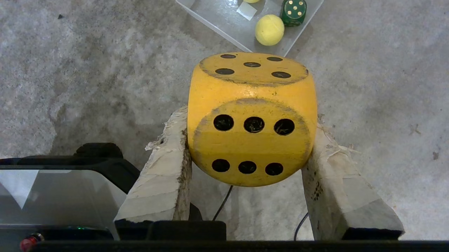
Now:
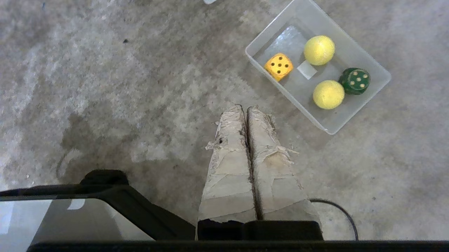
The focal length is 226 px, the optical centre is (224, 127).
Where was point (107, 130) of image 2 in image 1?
[64, 111]
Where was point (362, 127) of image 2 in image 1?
[311, 58]
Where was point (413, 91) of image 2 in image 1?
[355, 12]
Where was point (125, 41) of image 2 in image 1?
[59, 17]
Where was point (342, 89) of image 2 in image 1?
[280, 20]
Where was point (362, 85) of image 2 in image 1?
[299, 13]
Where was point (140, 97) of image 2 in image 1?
[88, 71]
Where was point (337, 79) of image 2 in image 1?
[277, 14]
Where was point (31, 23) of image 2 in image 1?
out of view
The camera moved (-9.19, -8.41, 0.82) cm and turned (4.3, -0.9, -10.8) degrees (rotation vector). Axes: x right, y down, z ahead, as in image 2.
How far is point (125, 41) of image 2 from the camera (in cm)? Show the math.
Match in image 1: (59, 17)
Lens distortion: small
Corrected for the turn = (59, 17) rotated by (-4.3, 0.9, 10.8) degrees = (91, 11)
Disparity in x = 91 - 125 = -34 px
Pixels from centre = 91 - 224 = -133 px
Depth = (focal length · move right - pixels from centre · move ahead) / disparity = (226 · (-9.19) - (-133) · 0.82) / (-34) = (-2076.94 - (-109.06)) / (-34) = -1967.88 / (-34) = 57.9 cm
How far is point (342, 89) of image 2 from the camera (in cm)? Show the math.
Match in image 1: (280, 20)
Lens distortion: small
Corrected for the turn = (280, 20) rotated by (-4.3, 0.9, 10.8) degrees = (299, 52)
Disparity in x = 299 - 342 = -43 px
Pixels from centre = 299 - 224 = 75 px
Depth = (focal length · move right - pixels from centre · move ahead) / disparity = (226 · (-9.19) - 75 · 0.82) / (-43) = (-2076.94 - 61.5) / (-43) = -2138.44 / (-43) = 49.7 cm
